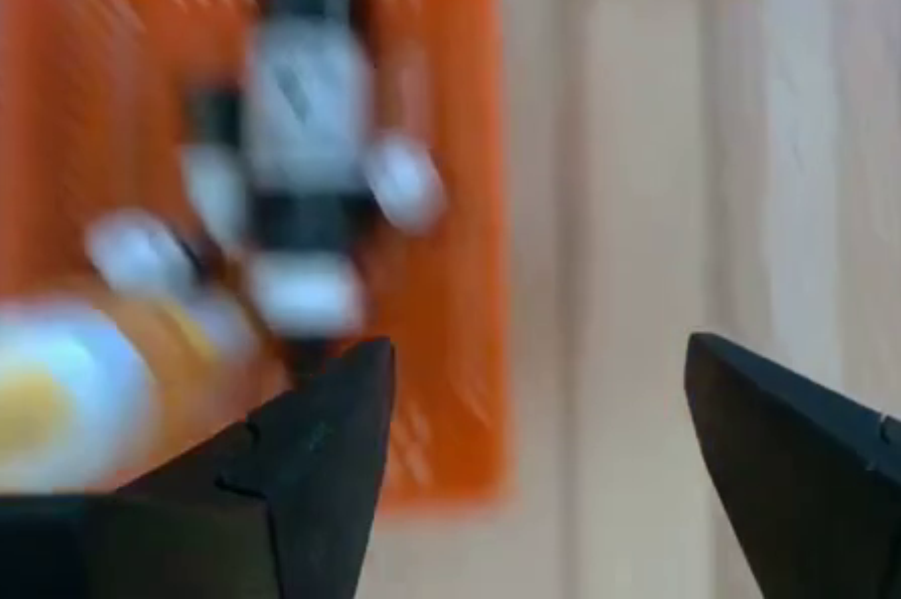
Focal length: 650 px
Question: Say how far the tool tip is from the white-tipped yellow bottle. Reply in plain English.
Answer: Measured at the fingertips, my distance to the white-tipped yellow bottle is 7.5 cm.

